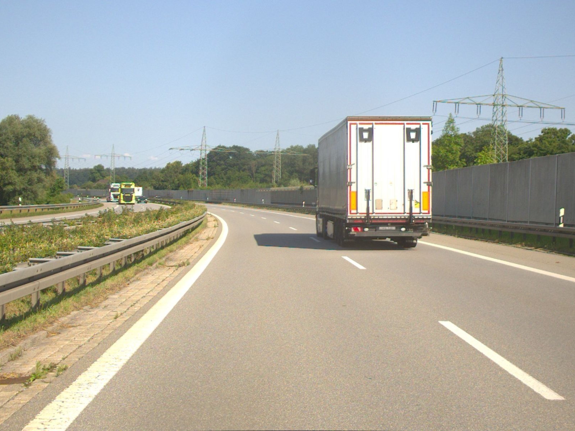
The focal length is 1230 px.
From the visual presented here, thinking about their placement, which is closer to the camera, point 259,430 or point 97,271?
point 259,430

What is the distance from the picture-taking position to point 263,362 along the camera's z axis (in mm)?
11671

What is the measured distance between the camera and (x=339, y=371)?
11.1 metres

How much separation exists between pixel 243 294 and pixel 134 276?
3250 mm

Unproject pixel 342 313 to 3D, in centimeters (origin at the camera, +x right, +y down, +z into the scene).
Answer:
(75, 133, 1671)

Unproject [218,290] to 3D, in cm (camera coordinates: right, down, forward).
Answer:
(-118, 127, 2113)

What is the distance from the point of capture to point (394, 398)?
31.5 ft

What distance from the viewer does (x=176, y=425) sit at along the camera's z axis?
27.6ft

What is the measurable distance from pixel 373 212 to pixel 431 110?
3.39 metres

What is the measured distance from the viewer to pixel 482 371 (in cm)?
1117

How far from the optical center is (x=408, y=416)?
8848mm

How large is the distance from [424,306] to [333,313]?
1.80 metres

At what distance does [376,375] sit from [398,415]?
6.42 ft

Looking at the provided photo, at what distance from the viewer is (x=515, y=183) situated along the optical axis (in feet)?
175

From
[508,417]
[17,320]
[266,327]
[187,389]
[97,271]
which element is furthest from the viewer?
[97,271]

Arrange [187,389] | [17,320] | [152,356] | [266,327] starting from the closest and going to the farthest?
[187,389], [152,356], [17,320], [266,327]

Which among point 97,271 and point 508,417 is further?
point 97,271

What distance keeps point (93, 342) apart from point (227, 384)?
11.7 ft

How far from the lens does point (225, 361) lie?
38.5 ft

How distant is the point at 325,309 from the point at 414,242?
2140 centimetres

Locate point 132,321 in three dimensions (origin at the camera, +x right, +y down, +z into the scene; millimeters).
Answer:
(-1957, 1332, 15591)

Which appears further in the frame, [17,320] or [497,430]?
[17,320]

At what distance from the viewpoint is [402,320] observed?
51.9 ft
